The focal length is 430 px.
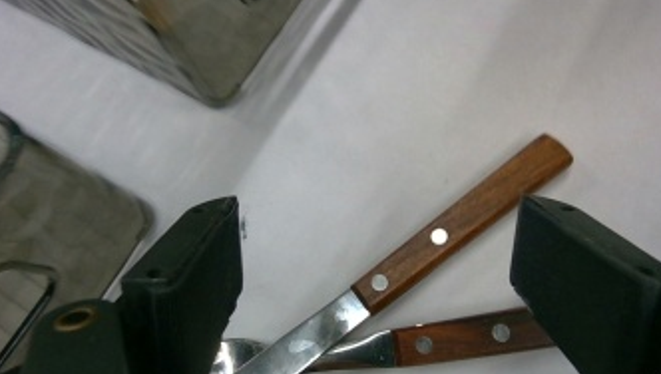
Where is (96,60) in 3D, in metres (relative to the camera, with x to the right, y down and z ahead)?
(-0.114, -0.061, 0.212)

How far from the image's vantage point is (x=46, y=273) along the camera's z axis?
0.14 meters

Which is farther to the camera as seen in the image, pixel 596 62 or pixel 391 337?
pixel 596 62

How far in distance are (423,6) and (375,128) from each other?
0.217 feet

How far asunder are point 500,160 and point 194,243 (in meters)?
0.14

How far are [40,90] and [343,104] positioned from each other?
0.15m

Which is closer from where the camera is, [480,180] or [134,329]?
[134,329]

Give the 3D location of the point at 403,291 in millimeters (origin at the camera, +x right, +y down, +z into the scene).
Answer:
(26, 38, 155)

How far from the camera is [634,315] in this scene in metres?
0.07

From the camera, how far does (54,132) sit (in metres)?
0.20

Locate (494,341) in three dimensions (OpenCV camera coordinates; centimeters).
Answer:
(5.6, 5.2, 14.3)

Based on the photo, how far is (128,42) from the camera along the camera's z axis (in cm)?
17.4

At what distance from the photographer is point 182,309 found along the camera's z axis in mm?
68

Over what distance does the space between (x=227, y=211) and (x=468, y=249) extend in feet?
0.34

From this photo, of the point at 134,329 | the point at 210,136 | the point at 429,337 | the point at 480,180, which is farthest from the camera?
the point at 210,136

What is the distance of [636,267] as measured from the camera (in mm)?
67

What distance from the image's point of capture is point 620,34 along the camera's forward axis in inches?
7.28

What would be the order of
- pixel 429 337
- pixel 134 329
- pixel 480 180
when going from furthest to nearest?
pixel 480 180, pixel 429 337, pixel 134 329

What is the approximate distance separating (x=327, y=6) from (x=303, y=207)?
0.327 feet

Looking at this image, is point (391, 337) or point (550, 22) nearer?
point (391, 337)

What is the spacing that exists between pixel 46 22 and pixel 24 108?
1.92 inches

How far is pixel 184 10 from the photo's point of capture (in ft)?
0.47

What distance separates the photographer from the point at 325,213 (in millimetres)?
175
